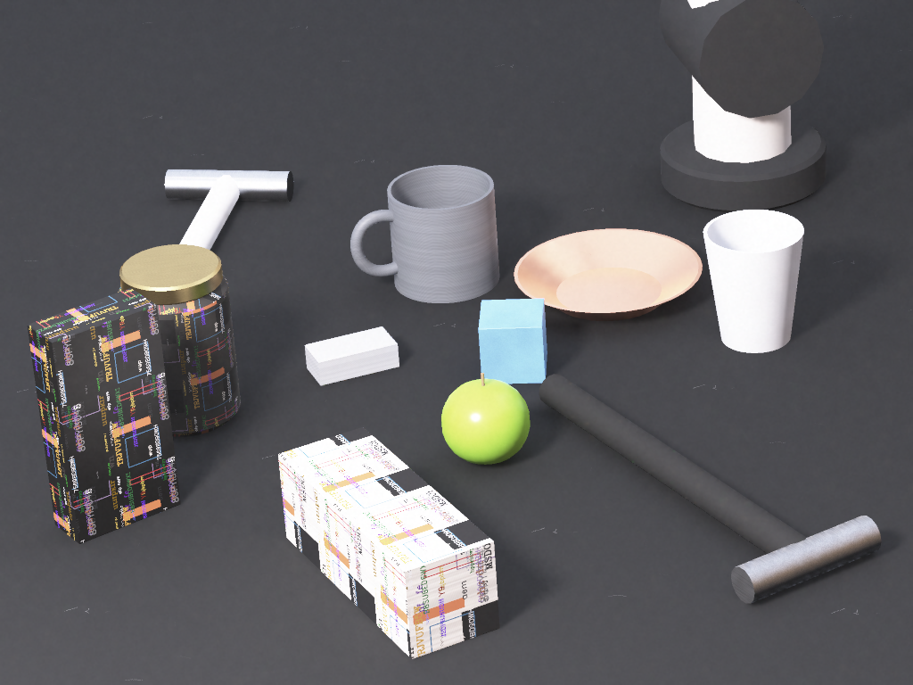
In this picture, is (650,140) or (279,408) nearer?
(279,408)

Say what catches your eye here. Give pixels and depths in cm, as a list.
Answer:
- mug (437, 235): 262.9 cm
- block (351, 356): 254.2 cm

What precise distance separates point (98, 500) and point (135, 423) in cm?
6.3

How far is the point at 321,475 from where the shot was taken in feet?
7.471

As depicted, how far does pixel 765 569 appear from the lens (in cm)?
221.8

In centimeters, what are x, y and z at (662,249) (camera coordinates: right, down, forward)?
(17.0, -7.7, 268.2)

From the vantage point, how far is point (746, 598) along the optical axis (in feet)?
7.294

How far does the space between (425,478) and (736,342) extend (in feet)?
0.979

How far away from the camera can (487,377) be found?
2526 mm

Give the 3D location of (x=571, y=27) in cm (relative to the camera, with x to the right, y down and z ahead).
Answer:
(11.2, -30.7, 316.7)

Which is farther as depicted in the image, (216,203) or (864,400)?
(216,203)

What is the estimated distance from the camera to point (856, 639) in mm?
2178

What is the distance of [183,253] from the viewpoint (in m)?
2.476

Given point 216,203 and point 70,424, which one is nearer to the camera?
point 70,424

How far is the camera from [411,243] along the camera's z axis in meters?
2.642

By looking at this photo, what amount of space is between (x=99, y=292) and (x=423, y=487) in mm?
556

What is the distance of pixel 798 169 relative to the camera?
9.081 ft

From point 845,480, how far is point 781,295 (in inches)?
8.31
